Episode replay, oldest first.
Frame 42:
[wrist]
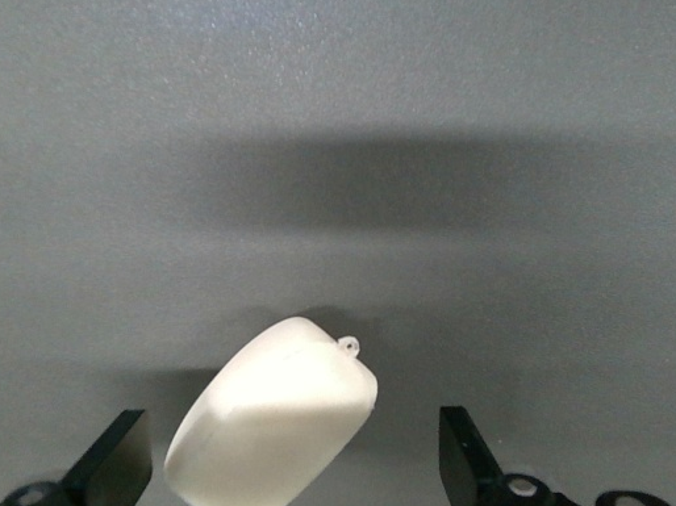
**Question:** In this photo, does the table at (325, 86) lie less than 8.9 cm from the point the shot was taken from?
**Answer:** no

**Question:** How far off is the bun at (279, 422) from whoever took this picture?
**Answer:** approximately 14.2 cm

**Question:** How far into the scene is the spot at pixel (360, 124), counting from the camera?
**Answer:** approximately 15.4 cm

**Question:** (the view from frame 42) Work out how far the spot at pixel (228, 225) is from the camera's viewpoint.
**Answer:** approximately 16.2 cm

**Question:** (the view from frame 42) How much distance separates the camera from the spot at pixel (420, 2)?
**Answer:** approximately 14.4 cm

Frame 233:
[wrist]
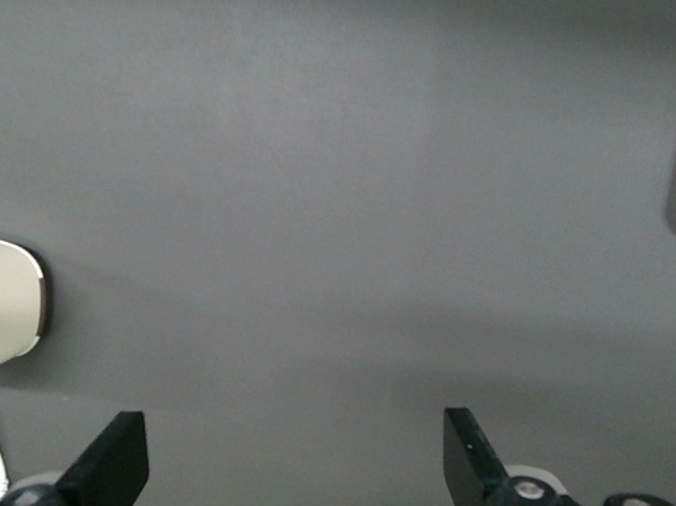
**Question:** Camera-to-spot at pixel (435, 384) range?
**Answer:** approximately 57.5 cm

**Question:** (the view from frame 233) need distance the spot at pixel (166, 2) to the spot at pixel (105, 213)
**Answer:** approximately 23.7 cm

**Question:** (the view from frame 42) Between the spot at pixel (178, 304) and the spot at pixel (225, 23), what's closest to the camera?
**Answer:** the spot at pixel (225, 23)

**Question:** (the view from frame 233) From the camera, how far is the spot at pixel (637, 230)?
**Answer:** approximately 53.7 cm

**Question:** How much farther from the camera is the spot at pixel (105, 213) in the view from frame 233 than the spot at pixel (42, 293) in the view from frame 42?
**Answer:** 39.8 cm

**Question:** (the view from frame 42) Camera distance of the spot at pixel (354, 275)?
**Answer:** approximately 16.8 cm

